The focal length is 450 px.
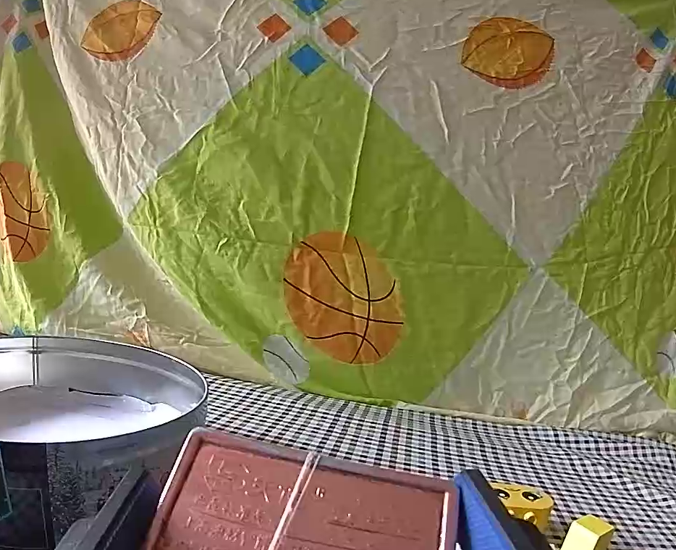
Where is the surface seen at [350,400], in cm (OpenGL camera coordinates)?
(1.7, -16.1, -56.0)

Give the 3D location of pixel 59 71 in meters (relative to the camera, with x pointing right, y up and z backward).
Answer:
(-0.435, 0.357, -0.570)

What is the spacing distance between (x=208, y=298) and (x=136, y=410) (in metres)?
0.219

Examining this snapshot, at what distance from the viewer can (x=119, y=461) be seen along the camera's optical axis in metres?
0.192

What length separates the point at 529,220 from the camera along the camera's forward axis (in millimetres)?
531

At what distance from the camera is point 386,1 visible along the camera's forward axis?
0.542 metres

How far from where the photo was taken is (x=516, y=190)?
20.95 inches

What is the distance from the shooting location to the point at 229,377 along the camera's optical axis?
1.879 ft

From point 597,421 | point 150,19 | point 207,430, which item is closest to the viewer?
point 207,430

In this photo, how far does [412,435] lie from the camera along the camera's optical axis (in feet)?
1.513

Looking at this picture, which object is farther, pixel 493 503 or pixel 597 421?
pixel 597 421

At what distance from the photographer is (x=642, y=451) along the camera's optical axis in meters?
0.440

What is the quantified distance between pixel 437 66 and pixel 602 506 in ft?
1.774

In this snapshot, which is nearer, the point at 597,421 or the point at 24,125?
the point at 597,421

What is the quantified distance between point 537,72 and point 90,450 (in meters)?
0.649

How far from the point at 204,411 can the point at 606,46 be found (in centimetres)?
72.2

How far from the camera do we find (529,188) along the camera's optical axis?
20.91 inches
